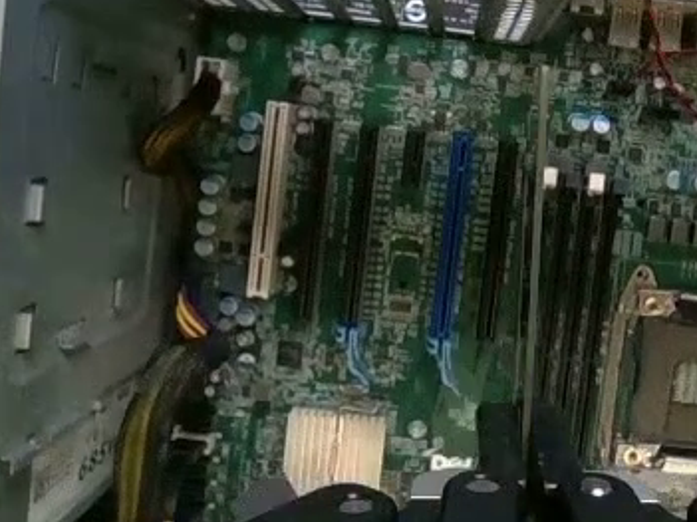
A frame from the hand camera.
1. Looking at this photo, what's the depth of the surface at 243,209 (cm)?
Around 36 centimetres.
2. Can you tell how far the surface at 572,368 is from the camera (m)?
Around 0.35 metres.
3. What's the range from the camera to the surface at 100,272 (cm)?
Around 30 centimetres.
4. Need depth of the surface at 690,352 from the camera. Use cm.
Around 34 centimetres.
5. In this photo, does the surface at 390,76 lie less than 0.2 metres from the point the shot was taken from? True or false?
False.
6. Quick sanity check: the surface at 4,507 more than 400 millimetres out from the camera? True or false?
False.
